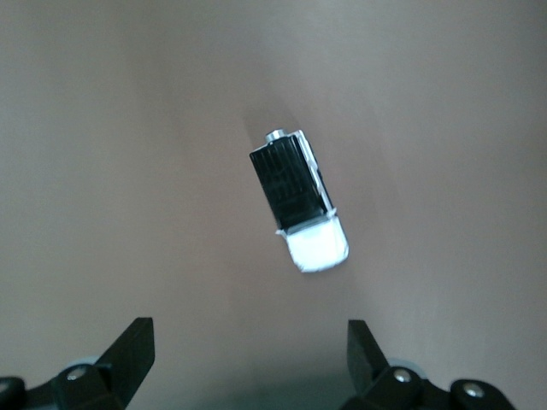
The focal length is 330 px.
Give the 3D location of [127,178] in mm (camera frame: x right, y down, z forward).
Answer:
(-144, -27, 320)

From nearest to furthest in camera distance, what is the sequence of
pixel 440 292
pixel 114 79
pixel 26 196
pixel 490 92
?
pixel 490 92 < pixel 440 292 < pixel 114 79 < pixel 26 196

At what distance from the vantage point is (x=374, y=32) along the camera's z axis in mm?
274

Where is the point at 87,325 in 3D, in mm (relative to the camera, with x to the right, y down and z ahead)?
(-195, 124, 340)

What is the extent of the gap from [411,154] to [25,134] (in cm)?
37.2

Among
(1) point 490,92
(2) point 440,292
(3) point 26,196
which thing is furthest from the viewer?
(3) point 26,196

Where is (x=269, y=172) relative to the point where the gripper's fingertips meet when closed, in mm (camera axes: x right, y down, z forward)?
(6, -87, 110)

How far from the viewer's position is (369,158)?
0.931 ft

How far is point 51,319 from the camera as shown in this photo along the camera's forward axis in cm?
34.5

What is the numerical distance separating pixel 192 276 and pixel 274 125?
0.532ft

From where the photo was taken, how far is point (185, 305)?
1.060 feet

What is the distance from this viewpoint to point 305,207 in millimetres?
273

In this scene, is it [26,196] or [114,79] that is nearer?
[114,79]

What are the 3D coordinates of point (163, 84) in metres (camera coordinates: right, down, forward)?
(-0.104, -0.114, 0.306)

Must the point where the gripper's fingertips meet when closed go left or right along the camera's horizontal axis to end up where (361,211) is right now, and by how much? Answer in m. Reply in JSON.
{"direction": "right", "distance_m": 0.086}

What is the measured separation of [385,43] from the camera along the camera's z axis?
27.3 cm

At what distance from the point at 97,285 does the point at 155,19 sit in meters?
0.265

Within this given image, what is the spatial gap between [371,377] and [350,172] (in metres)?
0.198

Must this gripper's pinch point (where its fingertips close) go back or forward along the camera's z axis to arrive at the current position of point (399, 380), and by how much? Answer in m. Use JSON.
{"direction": "back", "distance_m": 0.062}

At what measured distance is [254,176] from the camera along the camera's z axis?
11.88 inches

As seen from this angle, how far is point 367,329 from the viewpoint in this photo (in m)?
0.136

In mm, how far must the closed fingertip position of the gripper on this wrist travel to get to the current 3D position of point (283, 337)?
163

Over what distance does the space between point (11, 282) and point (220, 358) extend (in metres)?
0.238

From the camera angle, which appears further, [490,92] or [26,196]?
[26,196]

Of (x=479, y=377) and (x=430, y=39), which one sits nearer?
(x=430, y=39)

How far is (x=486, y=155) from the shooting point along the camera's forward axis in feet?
0.885

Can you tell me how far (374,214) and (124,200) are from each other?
237mm
